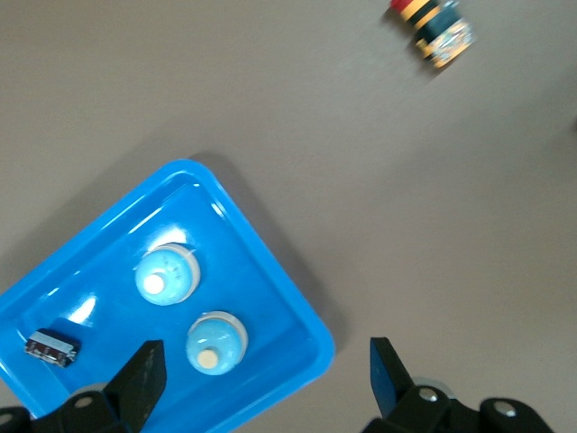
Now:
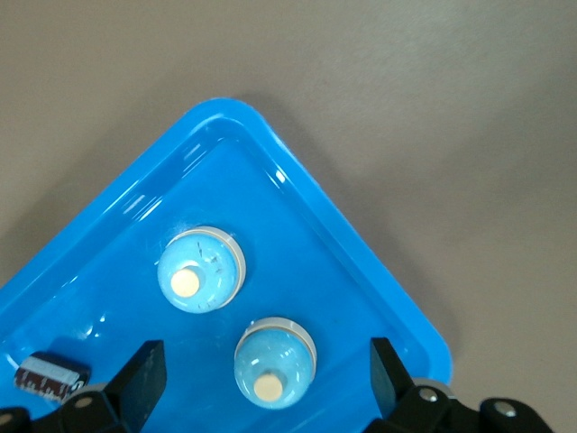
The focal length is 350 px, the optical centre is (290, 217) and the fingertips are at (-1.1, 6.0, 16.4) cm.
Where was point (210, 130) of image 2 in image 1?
[176, 180]
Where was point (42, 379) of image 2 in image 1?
[45, 348]
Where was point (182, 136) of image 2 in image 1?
[155, 184]
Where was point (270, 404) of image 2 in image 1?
[208, 371]
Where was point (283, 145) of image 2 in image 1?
[226, 193]
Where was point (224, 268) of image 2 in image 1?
[182, 275]
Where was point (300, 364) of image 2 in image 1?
[233, 345]
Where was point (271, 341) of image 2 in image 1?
[214, 327]
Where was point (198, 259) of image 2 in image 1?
[164, 268]
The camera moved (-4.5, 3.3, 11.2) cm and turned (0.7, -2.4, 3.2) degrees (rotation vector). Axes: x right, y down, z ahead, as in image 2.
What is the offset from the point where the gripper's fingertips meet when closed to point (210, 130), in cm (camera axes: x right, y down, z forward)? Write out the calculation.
Same point in image 1: (176, 180)
Lens distortion: small
With the camera's turn undone = (176, 180) rotated by (-0.7, 2.4, -3.2) degrees = (190, 191)
Parallax in y = 191 - 130 = 61 px
Pixels from centre = 191 - 217 = -26 px
Depth = (focal length * move down - pixels from centre * move ahead) / parallax = (350 * 3.3 - (-26) * 11.2) / 61 = (1155 - (-291.2)) / 61 = 1446.2 / 61 = 23.7 cm
Right of the camera = (x - centre x) * depth / focal length = (210 - 290) * 23.7 / 350 = -5.4 cm
Down from the camera = (y - centre y) * depth / focal length = (130 - 217) * 23.7 / 350 = -5.9 cm
From the fingertips = (right, down, depth) - fingertips = (-5.4, -5.9, 23.7) - (-1.1, 6.0, 16.4) = (-4.3, -11.9, 7.3) cm
If I closed now, would that point be between the fingertips? no
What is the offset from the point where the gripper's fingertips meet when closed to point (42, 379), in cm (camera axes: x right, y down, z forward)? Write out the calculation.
Same point in image 1: (45, 348)
Lens distortion: small
With the camera's turn undone = (45, 348) rotated by (-0.7, 2.4, -3.2) degrees = (73, 362)
Parallax in x = 73 - 42 = 31 px
Pixels from centre = 73 - 290 = -217 px
Depth = (focal length * move right - pixels from centre * move ahead) / parallax = (350 * (-4.5) - (-217) * 11.2) / 31 = (-1575 - (-2430.4)) / 31 = 855.4 / 31 = 27.6 cm
Right of the camera ~ -19.7 cm
Down from the camera ~ 12.9 cm
From the fingertips = (right, down, depth) - fingertips = (-19.7, 12.9, 27.6) - (-1.1, 6.0, 16.4) = (-18.6, 6.9, 11.2) cm
If I closed now, would that point be between the fingertips? no
